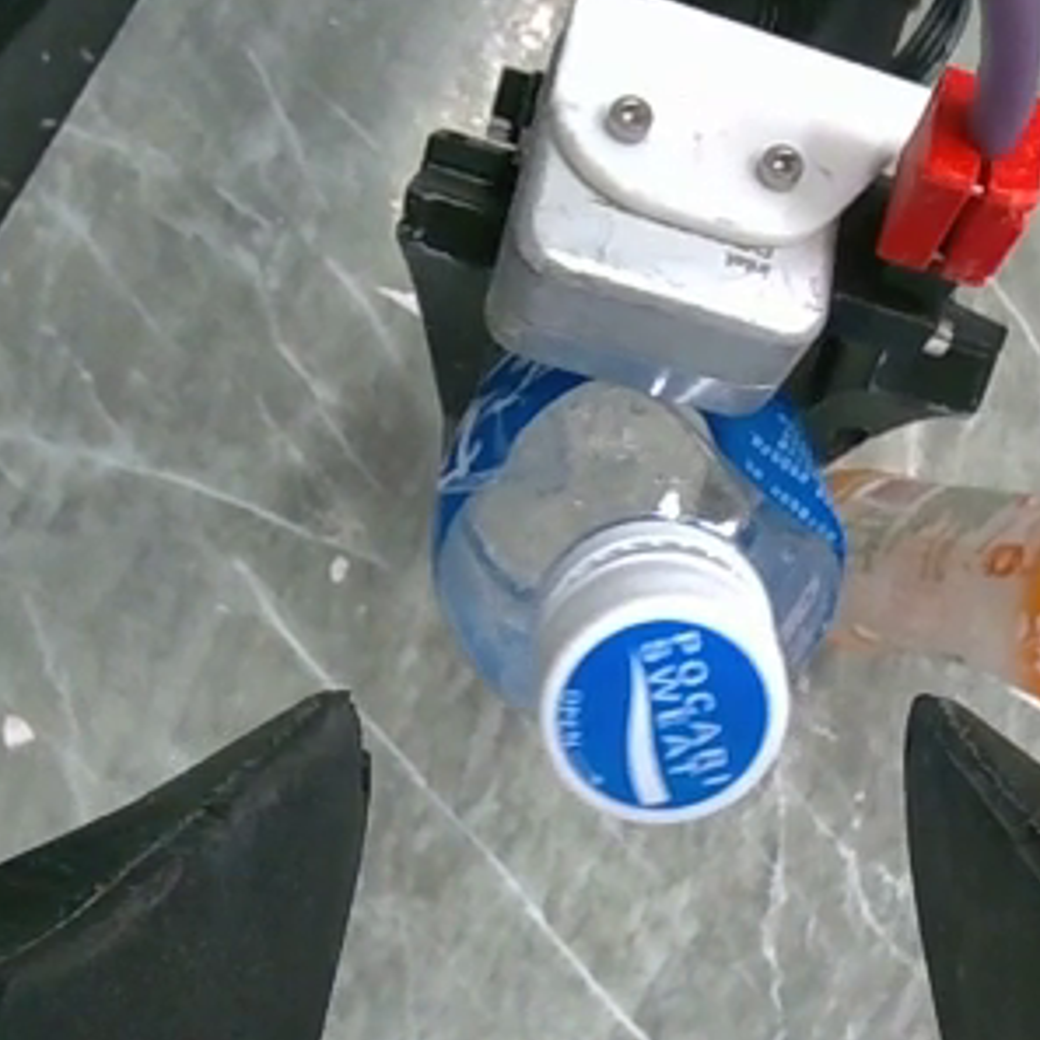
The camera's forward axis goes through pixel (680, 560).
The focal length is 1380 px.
(1) What are the coordinates, in metres, of the blue-labelled bottle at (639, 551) in a camera-centered frame with axes x right, y down, z forward?
Solution: (-0.005, -0.001, 0.164)
